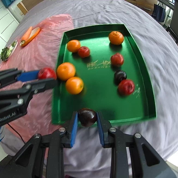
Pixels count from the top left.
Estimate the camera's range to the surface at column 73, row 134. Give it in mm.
74
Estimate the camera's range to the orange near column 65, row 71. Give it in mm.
183
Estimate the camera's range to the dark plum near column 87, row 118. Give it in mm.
107
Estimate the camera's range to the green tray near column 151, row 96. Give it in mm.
142
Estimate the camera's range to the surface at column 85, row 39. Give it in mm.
249
